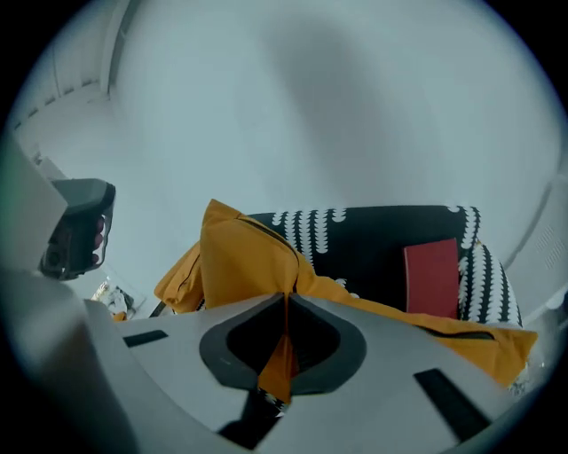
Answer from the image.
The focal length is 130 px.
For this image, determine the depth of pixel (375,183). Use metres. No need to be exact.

~0.37 metres

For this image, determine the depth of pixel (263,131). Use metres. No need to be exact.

~0.41 metres

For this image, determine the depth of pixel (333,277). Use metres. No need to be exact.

~0.57 metres

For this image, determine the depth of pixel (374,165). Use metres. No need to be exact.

~0.34 metres

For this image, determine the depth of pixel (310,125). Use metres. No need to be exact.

~0.34 metres

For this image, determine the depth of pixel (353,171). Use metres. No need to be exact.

~0.38 metres

